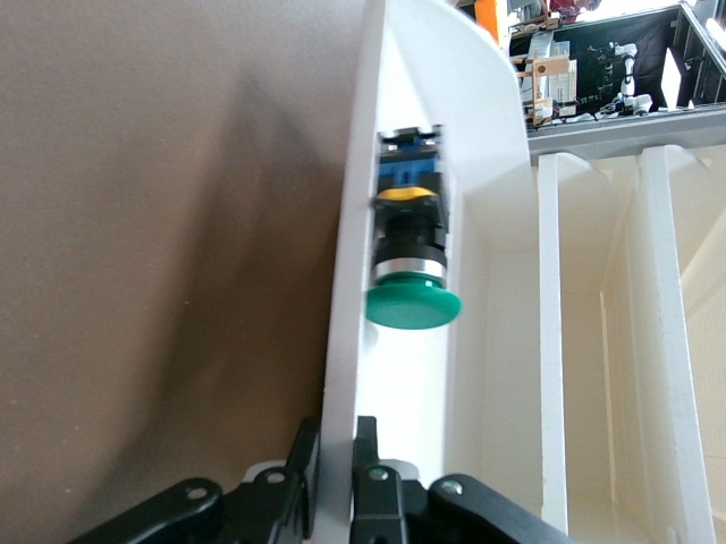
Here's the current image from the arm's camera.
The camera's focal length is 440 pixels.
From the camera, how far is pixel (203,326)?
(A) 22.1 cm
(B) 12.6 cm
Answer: A
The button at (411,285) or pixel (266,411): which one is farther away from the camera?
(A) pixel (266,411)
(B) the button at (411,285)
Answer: A
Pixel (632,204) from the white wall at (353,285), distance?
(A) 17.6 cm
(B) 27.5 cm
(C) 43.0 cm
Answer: B
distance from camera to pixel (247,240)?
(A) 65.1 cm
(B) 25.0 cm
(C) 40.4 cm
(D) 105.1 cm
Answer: B
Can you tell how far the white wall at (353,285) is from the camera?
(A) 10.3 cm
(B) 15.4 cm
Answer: B
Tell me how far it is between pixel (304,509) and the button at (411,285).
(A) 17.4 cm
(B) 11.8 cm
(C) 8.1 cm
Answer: C
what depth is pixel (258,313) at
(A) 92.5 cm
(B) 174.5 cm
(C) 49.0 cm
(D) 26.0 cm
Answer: D
